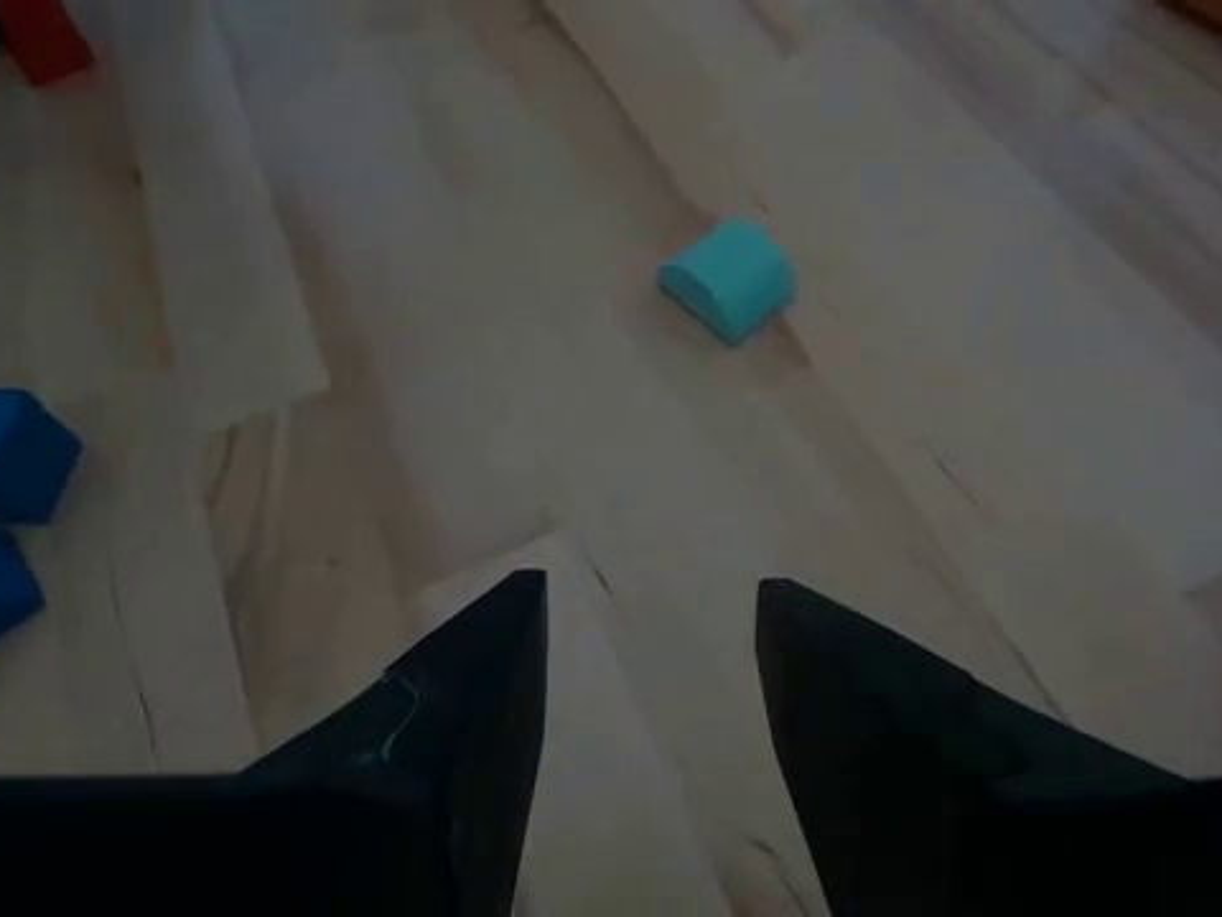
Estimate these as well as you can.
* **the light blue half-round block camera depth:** 25.6 centimeters
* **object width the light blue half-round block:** 3.4 centimeters
